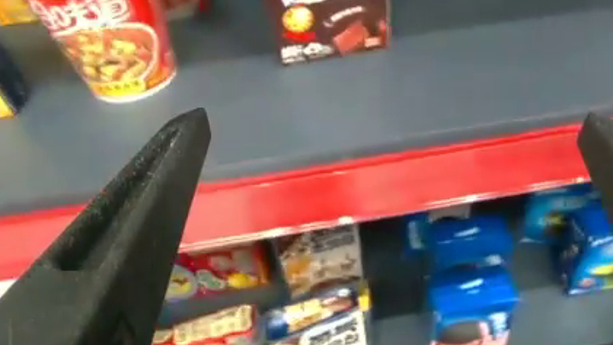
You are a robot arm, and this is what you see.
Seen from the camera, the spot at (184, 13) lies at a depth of forty-four centimetres.
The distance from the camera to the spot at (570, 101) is thirty-one centimetres.
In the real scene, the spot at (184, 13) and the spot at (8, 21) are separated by sixteen centimetres, point to point.
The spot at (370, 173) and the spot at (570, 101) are fifteen centimetres apart.
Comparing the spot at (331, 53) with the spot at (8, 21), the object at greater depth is the spot at (8, 21).
